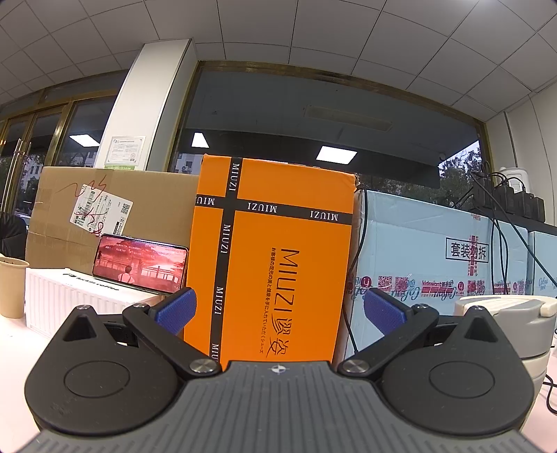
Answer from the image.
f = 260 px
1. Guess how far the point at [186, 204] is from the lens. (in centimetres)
40.1 cm
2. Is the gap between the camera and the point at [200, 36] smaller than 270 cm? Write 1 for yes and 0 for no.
1
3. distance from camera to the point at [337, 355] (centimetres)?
35.2 cm
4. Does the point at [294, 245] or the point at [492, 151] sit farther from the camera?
the point at [492, 151]
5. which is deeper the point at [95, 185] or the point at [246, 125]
the point at [246, 125]
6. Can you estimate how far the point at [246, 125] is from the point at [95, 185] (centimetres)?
305.1 cm
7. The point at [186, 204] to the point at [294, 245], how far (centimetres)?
19.1 cm
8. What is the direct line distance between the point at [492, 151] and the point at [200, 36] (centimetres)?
343.9 cm
